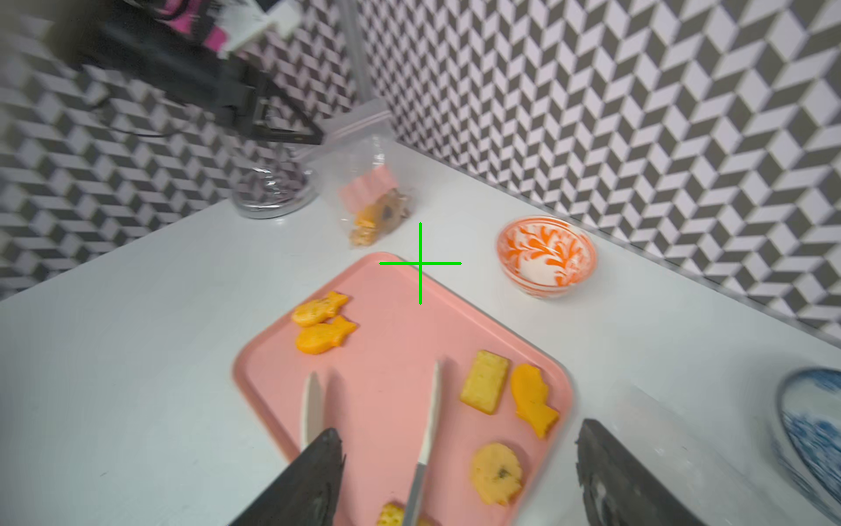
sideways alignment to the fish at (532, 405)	right: 8.5cm
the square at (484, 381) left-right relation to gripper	right
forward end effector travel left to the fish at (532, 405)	13.6cm
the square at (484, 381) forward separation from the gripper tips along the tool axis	15.8cm
